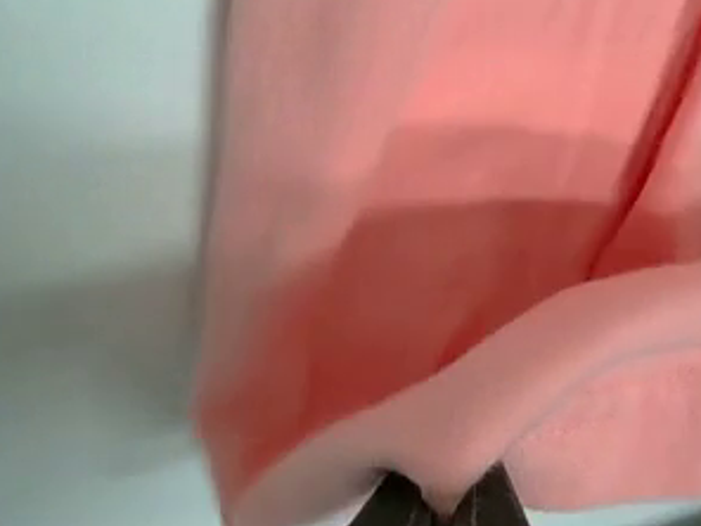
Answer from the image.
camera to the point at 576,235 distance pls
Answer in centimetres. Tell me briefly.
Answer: The point at 576,235 has a depth from the camera of 22.2 centimetres.
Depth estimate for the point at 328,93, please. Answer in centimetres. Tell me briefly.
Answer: In camera coordinates, the point at 328,93 has a depth of 16.6 centimetres.
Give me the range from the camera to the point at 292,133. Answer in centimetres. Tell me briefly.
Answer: The z-distance from the camera to the point at 292,133 is 16.8 centimetres.
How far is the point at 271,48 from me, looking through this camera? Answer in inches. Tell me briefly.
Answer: The depth of the point at 271,48 is 6.3 inches.
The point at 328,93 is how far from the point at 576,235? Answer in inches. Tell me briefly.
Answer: The estimated distance from the point at 328,93 to the point at 576,235 is 3.3 inches.
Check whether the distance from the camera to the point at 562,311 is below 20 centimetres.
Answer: Yes
